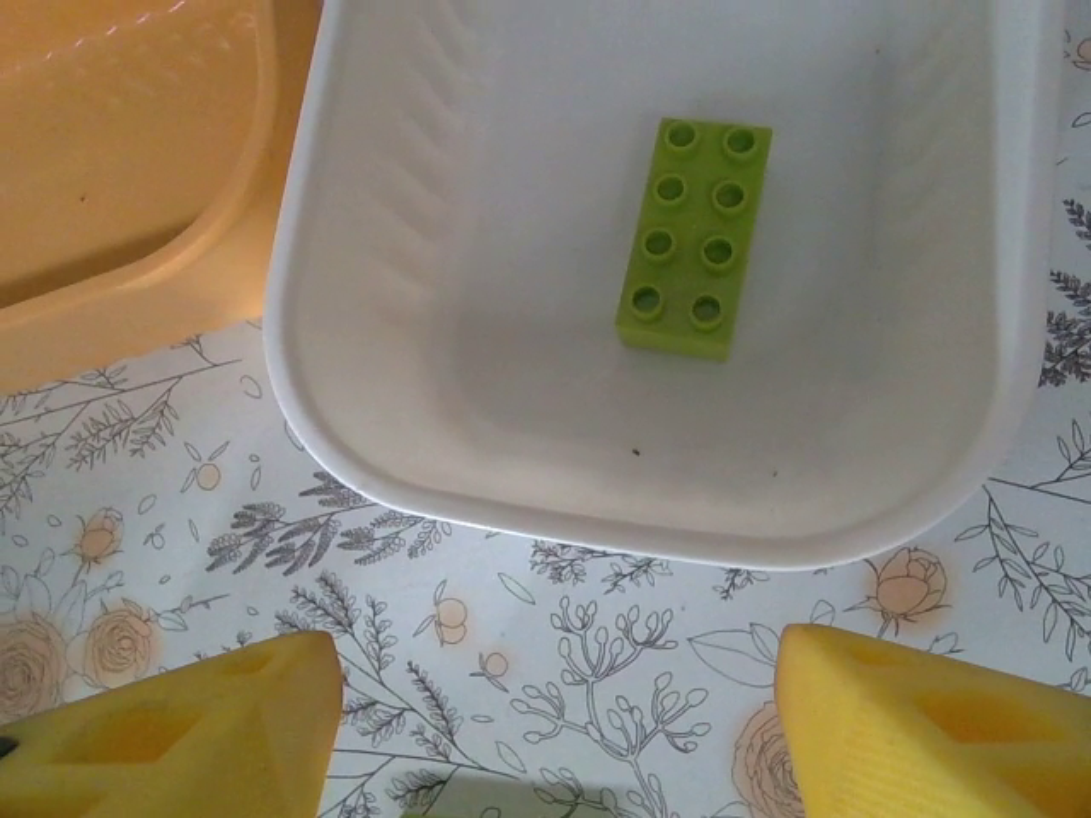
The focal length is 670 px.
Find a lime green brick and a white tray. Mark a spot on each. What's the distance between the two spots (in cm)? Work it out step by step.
Lime green brick: pixel (706, 179), depth: about 18.5 cm
White tray: pixel (456, 375), depth: about 21.1 cm
Offset in the image plane: about 9.1 cm
Depth offset = 21.1 - 18.5 = 2.6 cm
Total distance = sqrt(offset in the image plane^2 + depth offset^2) = sqrt(9.1^2 + 2.6^2) = 9.5 cm
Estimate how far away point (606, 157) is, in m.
0.21
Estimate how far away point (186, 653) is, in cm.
21.8
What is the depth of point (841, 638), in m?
0.08
